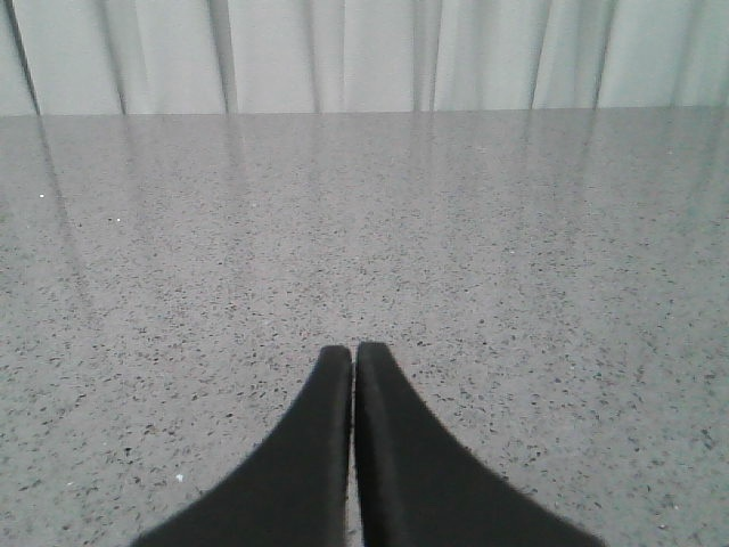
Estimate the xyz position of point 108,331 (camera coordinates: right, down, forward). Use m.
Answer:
(-0.126, 0.044, 0.298)

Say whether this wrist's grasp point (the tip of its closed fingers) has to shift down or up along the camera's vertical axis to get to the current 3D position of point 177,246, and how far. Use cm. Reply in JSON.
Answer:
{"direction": "up", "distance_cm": 3.1}

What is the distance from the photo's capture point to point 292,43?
0.689 metres

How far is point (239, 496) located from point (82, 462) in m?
0.189

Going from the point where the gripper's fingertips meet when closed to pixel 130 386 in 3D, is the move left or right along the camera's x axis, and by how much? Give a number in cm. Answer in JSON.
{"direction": "left", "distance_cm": 10.0}

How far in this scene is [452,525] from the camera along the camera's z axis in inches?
2.38

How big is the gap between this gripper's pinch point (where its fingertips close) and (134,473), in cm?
13.8

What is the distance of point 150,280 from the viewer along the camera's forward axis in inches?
13.59

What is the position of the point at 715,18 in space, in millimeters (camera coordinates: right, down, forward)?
(447, -280, 693)

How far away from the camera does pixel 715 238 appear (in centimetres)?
39.0

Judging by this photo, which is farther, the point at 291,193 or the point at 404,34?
the point at 404,34

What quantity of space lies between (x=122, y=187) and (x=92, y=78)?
11.09 inches

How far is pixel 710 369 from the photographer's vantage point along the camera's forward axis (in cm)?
26.7

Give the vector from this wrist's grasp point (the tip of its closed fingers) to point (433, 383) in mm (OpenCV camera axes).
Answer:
(38, 32, 139)

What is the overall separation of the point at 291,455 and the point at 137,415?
0.192m

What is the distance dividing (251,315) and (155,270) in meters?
0.086

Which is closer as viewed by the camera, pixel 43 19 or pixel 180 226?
pixel 180 226

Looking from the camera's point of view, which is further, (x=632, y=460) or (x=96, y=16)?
(x=96, y=16)

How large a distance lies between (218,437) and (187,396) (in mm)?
31

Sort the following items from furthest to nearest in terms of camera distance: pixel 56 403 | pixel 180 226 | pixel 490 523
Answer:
pixel 180 226
pixel 56 403
pixel 490 523

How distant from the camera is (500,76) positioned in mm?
719

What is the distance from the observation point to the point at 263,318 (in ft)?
1.007

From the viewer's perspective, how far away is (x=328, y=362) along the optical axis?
10.9cm

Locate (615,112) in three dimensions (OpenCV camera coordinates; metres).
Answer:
(0.331, -0.169, 0.709)

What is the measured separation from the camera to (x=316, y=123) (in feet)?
2.203

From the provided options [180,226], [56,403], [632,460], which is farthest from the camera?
[180,226]

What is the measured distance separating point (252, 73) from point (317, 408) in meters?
0.668
